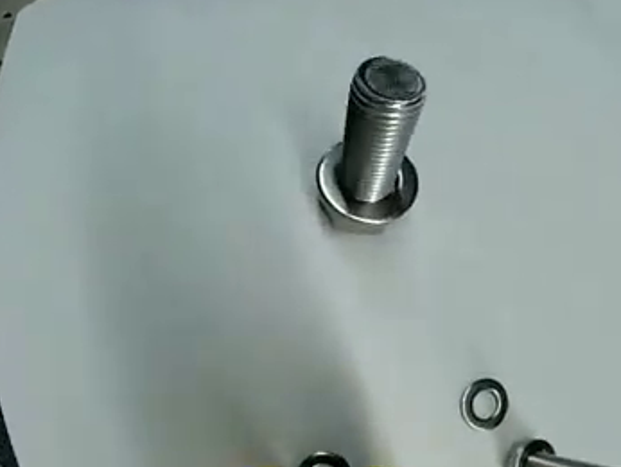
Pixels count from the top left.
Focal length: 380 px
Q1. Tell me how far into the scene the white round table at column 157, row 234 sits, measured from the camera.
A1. 146 mm

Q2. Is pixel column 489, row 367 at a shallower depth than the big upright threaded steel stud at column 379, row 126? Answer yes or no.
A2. no

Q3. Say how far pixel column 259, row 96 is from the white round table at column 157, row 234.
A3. 81 mm

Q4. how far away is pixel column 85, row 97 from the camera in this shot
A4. 182 mm

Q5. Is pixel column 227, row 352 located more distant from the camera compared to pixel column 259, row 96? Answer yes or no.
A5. no

